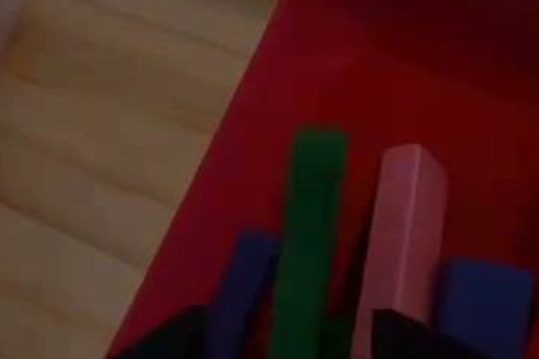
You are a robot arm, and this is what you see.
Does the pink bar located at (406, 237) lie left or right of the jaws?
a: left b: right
b: right
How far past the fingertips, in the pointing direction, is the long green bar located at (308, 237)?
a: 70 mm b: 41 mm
b: 41 mm
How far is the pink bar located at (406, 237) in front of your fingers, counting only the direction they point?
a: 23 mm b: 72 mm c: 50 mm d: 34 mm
c: 50 mm
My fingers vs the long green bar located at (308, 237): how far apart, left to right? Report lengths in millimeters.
7 mm right
